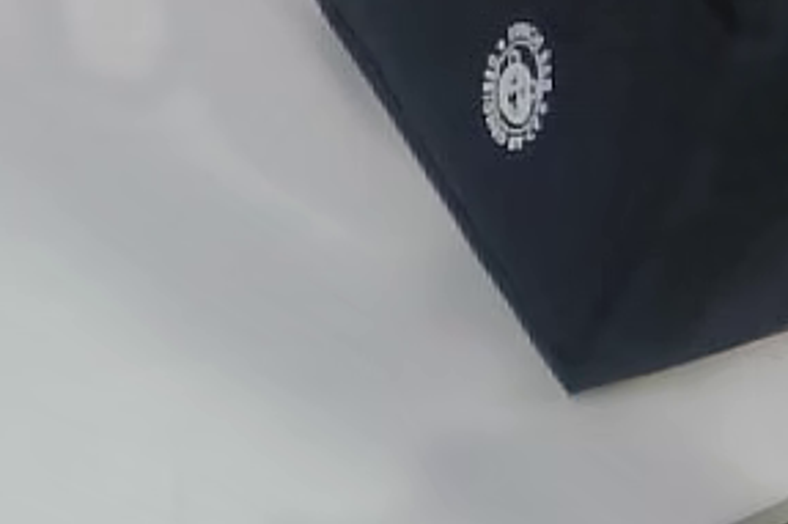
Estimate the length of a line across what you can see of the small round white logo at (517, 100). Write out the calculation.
Physical span ≈ 3.7 cm
Edge pixels: (517, 20), (517, 152)
Apparent span = 152 − 20 = 132 px
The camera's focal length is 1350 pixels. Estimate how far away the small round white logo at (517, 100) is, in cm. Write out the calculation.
Depth = focal length × physical span ÷ apparent span = 1350 × 3.7 ÷ 132 = 37.8 cm
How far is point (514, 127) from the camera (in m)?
0.40
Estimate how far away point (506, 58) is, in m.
0.39
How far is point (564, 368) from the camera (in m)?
0.41
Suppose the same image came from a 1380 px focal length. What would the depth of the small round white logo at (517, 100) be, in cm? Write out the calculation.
Depth = focal length × physical span ÷ apparent span = 1380 × 3.7 ÷ 132 = 38.7 cm
